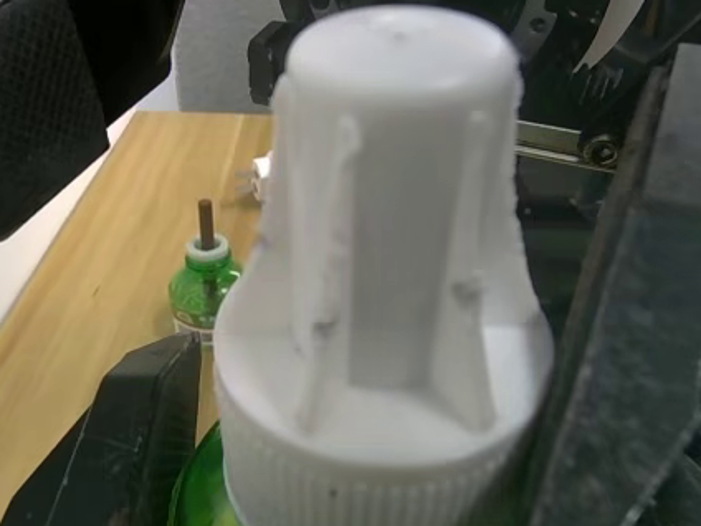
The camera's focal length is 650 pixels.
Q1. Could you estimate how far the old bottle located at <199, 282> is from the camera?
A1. I'd say 340 mm.

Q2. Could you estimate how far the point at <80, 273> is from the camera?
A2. I'd say 397 mm.

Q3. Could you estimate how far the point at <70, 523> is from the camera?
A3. I'd say 57 mm.

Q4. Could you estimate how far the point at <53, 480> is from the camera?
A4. I'd say 61 mm.

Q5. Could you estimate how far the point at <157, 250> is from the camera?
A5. I'd say 421 mm.

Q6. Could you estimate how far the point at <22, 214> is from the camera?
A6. I'd say 80 mm.

